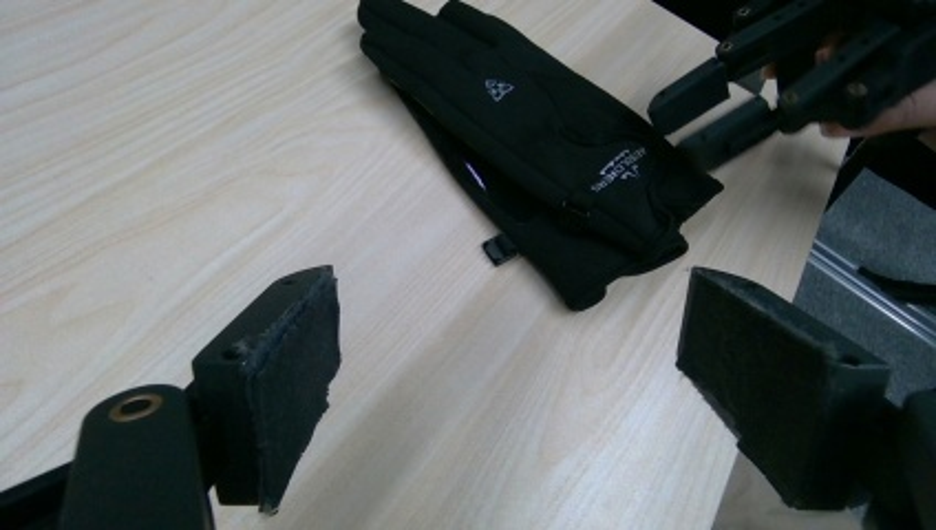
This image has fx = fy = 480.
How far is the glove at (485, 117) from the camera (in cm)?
26.6
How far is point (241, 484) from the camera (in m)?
0.07
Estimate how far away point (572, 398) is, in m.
0.21
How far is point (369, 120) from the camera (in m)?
0.26
